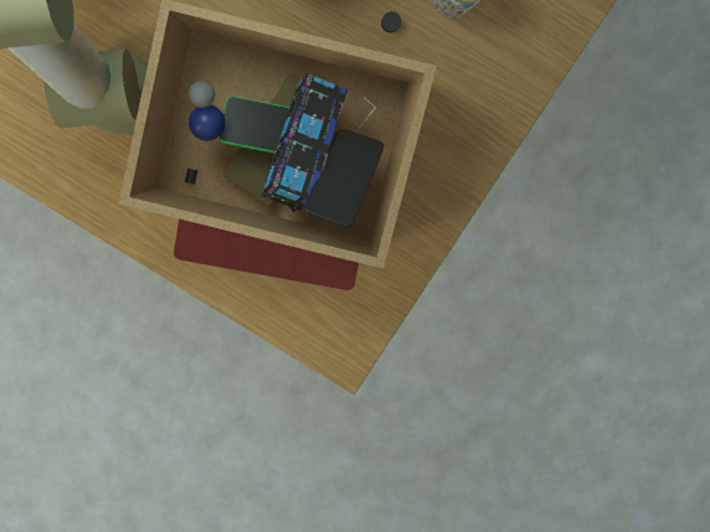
> How far are the ball seen at [201, 93] and the box seen at [304, 141] from each other?
Approx. 0.17 m.
> The phone seen at [344, 177] — depth?
Approx. 1.21 m.
> The ball seen at [201, 93] — depth?
Approx. 1.20 m.
